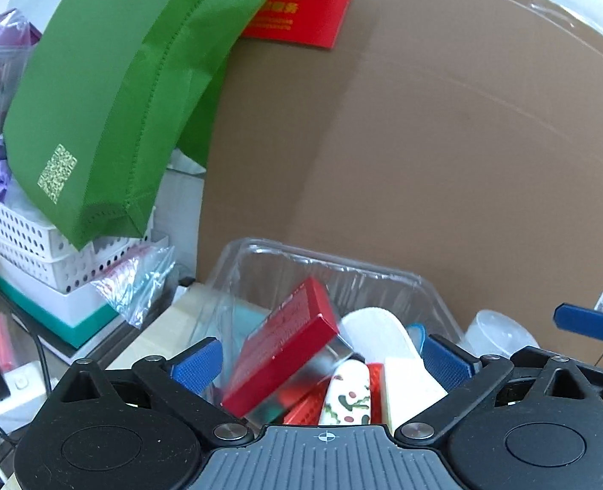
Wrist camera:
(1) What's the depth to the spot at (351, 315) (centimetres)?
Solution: 28.6
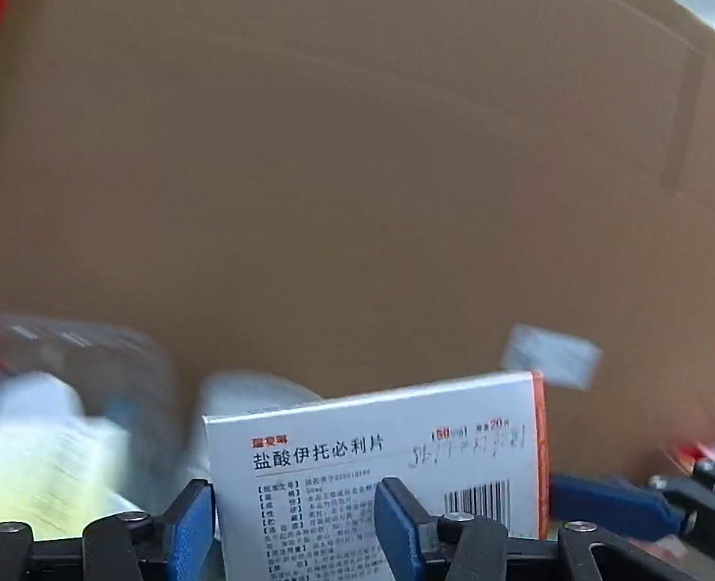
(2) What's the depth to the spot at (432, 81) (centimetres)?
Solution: 39.1
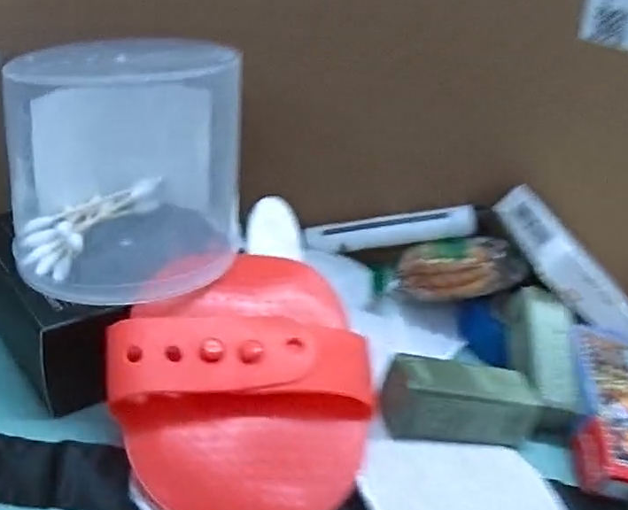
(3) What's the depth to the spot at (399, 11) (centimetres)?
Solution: 29.8
